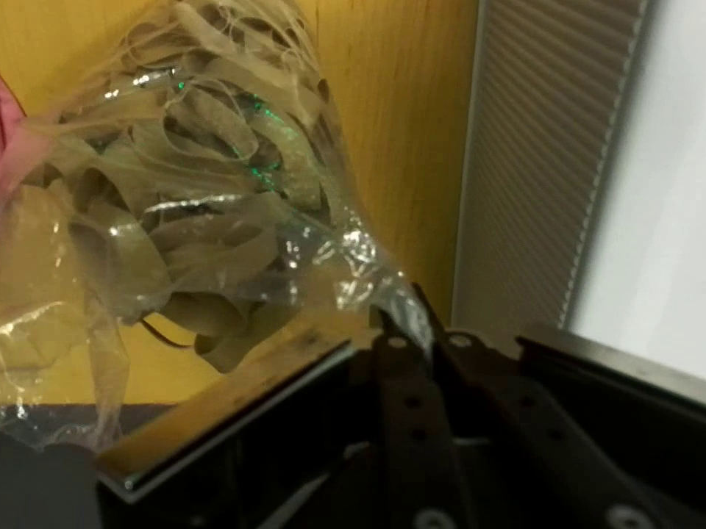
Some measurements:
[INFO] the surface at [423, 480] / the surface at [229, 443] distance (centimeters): 3
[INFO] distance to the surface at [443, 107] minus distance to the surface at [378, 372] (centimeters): 22
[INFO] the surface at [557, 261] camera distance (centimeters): 25
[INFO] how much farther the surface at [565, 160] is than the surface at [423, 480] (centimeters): 15
